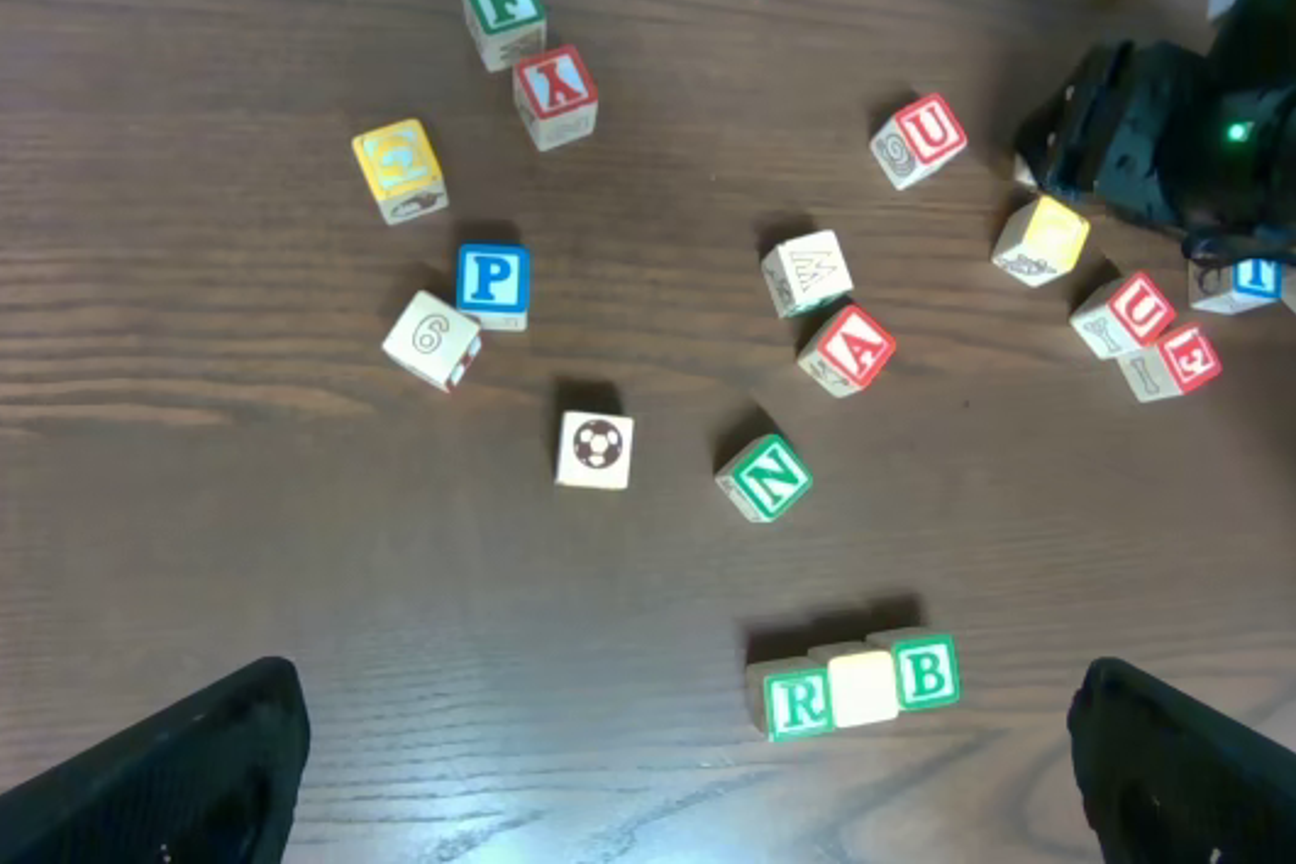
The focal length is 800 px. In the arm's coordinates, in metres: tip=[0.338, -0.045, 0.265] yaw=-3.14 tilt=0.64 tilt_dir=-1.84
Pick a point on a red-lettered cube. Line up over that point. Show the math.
Red-lettered cube: pixel (853, 347)
Where the gripper would land: (558, 592)
Offset right in the image ≈ 0.129 m
Offset up in the image ≈ 0.113 m
Image right, in the arm's axes = (cos(yaw), sin(yaw)) = (cos(-3.14), sin(-3.14)) = (-1.000, -0.002)
Image up, in the arm's axes = (-sin(yaw), cos(yaw)) = (0.002, -1.000)
Move = offset right × image right + offset up × image up = 0.129 × (-1.000, -0.002) + 0.113 × (0.002, -1.000) = (-0.129, -0.113) m
New position = tip + move = (0.338, -0.045) + (-0.129, -0.113) = (0.209, -0.158) m
Length of the move = √((-0.129)² + (-0.113)²) = 0.171 m
Lined up already (within 0.02 m)? 0.171 ≥ 0.02, so no
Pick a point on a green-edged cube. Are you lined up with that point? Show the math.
Green-edged cube: pixel (923, 648)
Where the gripper would land: (558, 592)
Offset right in the image ≈ 0.162 m
Offset up in the image ≈ -0.022 m
Image right, in the arm's axes = (cos(yaw), sin(yaw)) = (cos(-3.14), sin(-3.14)) = (-1.000, -0.002)
Image up, in the arm's axes = (-sin(yaw), cos(yaw)) = (0.002, -1.000)
Move = offset right × image right + offset up × image up = 0.162 × (-1.000, -0.002) + (-0.022) × (0.002, -1.000) = (-0.162, 0.022) m
New position = tip + move = (0.338, -0.045) + (-0.162, 0.022) = (0.176, -0.023) m
Length of the move = √((-0.162)² + 0.022²) = 0.163 m
Lined up (within 0.02 m)? 0.163 ≥ 0.02, so no
